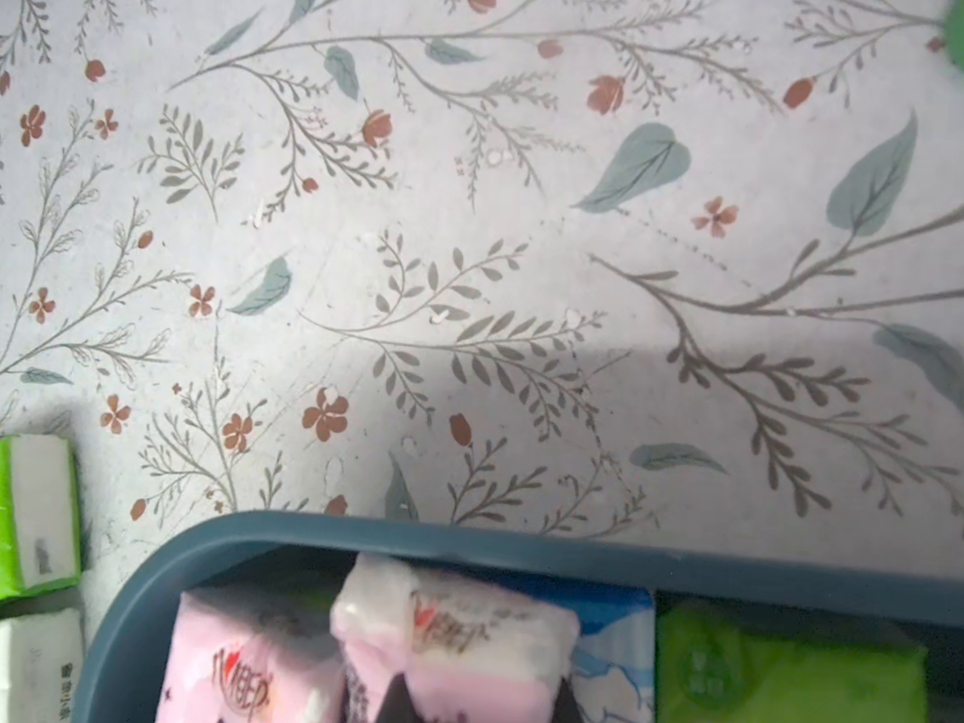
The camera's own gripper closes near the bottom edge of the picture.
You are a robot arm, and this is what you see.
Input: What lateral correction lines the TCP up with the pocket tissues near 233,708?
Output: 2.0 in to the left.
Input: Looking down the gripper's axis, how far ahead of the tips is the pocket tissues near 233,708?
Output: Approximately 0.6 in.
